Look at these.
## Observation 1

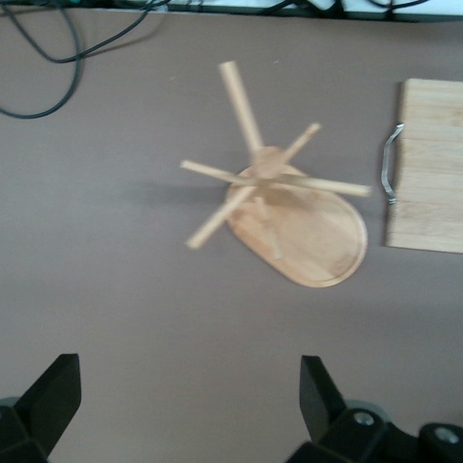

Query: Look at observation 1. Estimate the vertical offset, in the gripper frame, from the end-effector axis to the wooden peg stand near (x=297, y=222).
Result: Up by 1.9 inches
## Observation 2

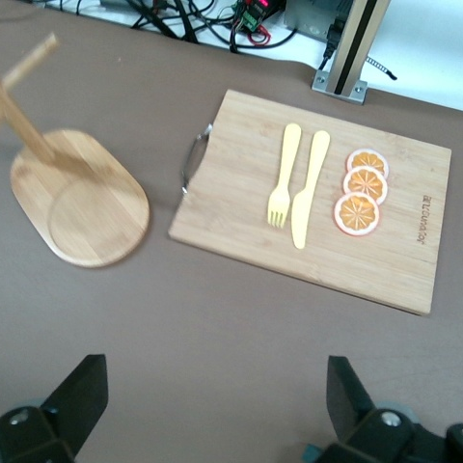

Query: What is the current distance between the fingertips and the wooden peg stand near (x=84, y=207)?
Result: Approx. 15.2 inches
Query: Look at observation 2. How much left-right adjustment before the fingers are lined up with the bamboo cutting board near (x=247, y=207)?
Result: Right by 0.7 inches
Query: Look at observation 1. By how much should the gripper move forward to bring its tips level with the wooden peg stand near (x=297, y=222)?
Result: Approx. 15.2 inches
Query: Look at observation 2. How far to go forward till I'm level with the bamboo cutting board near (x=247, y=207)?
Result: Approx. 12.7 inches
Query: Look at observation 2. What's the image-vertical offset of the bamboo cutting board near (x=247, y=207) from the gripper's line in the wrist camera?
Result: Up by 2.8 inches
